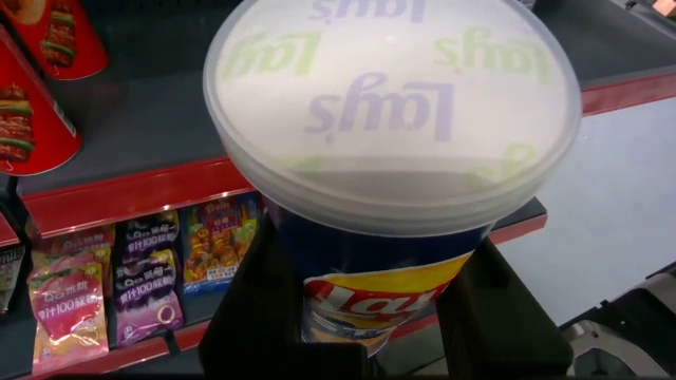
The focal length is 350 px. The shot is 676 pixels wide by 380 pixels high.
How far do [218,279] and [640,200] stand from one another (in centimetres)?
184.2

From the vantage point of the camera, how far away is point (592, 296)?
1299mm

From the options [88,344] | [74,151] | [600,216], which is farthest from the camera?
[600,216]

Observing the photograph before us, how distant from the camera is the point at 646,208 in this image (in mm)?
1549

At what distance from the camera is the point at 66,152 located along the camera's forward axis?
0.298m

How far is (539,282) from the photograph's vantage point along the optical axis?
1.302m

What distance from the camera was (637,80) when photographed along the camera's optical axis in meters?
0.460

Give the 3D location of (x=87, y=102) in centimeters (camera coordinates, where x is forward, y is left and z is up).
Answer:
(35.4, 26.3, 9.8)

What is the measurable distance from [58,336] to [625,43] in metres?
1.014

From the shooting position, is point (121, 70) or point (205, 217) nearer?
point (121, 70)

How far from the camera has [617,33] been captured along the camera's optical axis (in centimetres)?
53.7

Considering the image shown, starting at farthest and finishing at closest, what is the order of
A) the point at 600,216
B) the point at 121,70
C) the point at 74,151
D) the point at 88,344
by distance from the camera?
the point at 600,216 > the point at 88,344 > the point at 121,70 > the point at 74,151

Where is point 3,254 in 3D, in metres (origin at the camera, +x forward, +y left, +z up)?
(0.665, 0.654, -0.110)

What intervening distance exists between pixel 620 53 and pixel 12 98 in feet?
2.289

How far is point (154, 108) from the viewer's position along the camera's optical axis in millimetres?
354

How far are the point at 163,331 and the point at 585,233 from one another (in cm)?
157.2

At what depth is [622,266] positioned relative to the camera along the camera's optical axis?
1.376 metres

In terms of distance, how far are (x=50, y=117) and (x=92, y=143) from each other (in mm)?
43

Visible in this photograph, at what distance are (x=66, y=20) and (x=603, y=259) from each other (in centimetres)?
173.5

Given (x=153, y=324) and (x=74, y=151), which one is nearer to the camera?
(x=74, y=151)

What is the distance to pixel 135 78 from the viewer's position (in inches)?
15.11

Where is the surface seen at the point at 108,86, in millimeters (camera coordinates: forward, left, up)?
(373, 254, 122)

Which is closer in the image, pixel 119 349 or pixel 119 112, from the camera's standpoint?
pixel 119 112
